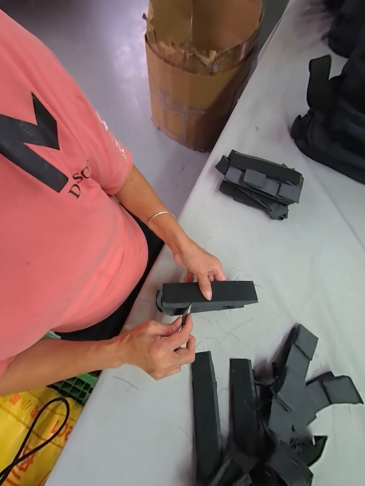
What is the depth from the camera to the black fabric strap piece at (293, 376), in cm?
31.6
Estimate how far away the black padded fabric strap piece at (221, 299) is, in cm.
31.1
